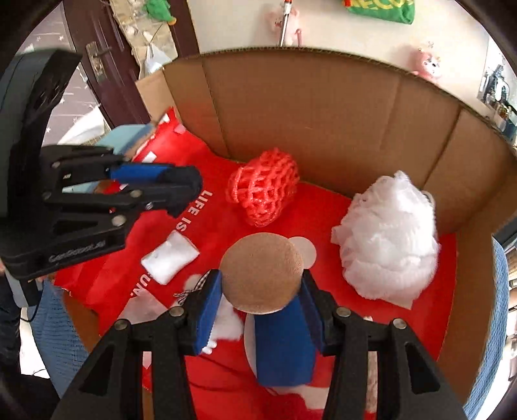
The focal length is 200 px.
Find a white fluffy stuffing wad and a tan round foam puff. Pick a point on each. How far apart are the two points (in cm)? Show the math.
White fluffy stuffing wad: pixel (388, 246), depth ≈ 10.2 cm
Tan round foam puff: pixel (262, 275), depth ≈ 11.3 cm
Offset across the image ≈ 7.9 cm
Depth offset = 11.3 - 10.2 = 1.1 cm
Straight-line distance = √(offset across the image² + depth offset²) = √(7.9² + 1.1²) = 8.0 cm
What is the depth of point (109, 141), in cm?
38.0
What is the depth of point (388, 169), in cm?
13.5
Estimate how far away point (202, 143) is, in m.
0.233
